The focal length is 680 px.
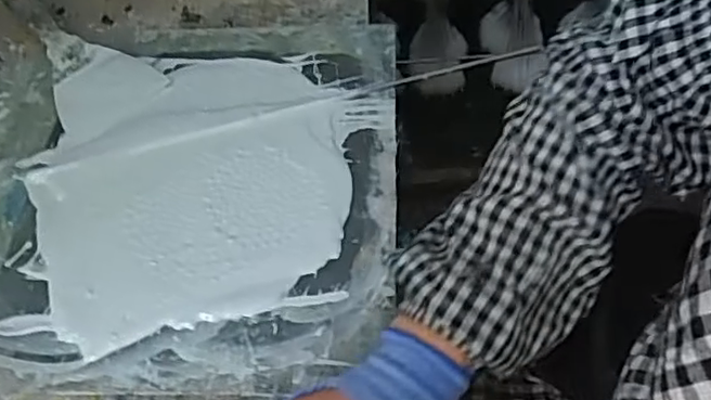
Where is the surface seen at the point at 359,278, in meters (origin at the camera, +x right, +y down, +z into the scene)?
(0.003, 0.056, 0.495)

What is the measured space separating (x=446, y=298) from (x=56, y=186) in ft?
1.120

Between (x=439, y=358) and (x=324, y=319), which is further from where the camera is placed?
(x=324, y=319)

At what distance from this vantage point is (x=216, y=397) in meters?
0.452

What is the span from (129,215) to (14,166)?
116 mm

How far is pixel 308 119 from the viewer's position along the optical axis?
0.574 m

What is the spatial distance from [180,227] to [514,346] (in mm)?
268

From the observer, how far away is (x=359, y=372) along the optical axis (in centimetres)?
38.2

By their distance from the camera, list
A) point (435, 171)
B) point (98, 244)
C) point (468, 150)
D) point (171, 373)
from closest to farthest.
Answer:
point (171, 373)
point (98, 244)
point (435, 171)
point (468, 150)

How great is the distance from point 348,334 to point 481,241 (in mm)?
131

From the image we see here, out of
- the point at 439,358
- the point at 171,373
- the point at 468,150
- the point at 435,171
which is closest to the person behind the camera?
the point at 439,358

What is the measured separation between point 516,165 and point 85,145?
1.173ft

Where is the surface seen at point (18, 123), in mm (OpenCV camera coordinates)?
(-291, -66, 584)

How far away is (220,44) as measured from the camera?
24.78 inches

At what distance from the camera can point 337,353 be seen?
0.465m

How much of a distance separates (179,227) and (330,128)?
148 millimetres

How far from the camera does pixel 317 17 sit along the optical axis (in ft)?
2.147

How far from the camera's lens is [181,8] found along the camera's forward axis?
66.7cm

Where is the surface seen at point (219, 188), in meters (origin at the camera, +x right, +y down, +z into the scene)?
(-0.107, -0.010, 0.539)

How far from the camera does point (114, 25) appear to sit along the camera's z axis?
65.3cm

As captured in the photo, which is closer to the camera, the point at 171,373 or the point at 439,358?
the point at 439,358

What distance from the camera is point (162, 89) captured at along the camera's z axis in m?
0.590

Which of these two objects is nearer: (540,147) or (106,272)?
(540,147)
